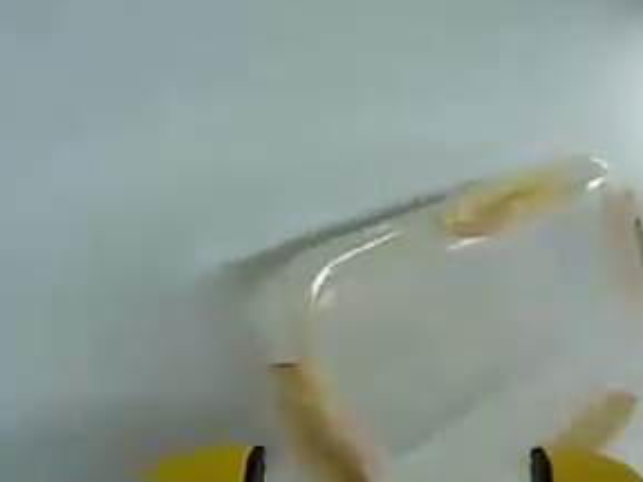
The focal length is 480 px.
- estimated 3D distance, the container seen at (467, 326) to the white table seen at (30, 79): 242 mm
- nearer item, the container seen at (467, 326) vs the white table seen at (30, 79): The white table
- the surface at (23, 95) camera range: 168 mm
